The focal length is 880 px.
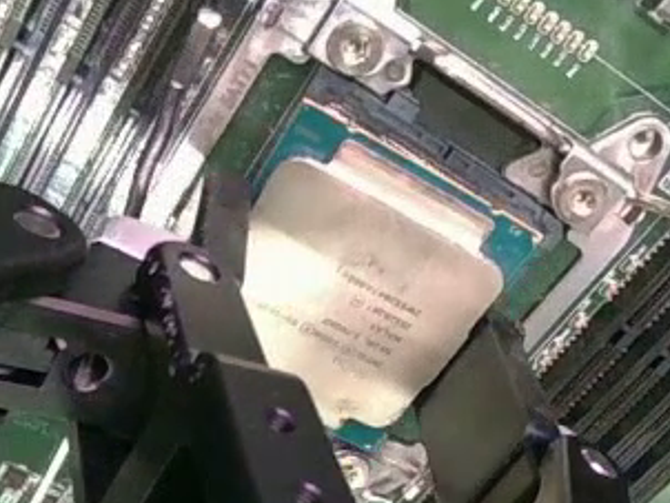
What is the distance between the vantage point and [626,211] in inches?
6.14

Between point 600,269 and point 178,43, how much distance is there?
0.278ft

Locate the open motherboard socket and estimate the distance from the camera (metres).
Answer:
(353, 27), 0.139 metres

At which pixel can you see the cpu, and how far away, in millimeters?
(364, 300), 145 millimeters

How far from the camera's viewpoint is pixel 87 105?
147 mm

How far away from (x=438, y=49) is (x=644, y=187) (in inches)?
1.78

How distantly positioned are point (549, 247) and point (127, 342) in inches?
3.27

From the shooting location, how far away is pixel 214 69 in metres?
0.146

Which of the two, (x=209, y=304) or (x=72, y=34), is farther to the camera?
(x=72, y=34)

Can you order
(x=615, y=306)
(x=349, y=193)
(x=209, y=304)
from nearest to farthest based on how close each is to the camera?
(x=209, y=304) < (x=349, y=193) < (x=615, y=306)

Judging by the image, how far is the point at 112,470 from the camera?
10.3 centimetres

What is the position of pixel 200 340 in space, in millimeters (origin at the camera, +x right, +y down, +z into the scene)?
(-15, 10, 96)

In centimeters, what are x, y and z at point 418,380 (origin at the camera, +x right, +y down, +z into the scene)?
(1.4, 2.3, 15.3)

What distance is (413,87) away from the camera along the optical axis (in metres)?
0.148

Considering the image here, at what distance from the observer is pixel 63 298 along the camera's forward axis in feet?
0.339

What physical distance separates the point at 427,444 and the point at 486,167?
48 millimetres

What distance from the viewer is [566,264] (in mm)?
163

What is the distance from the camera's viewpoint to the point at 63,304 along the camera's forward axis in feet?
0.331
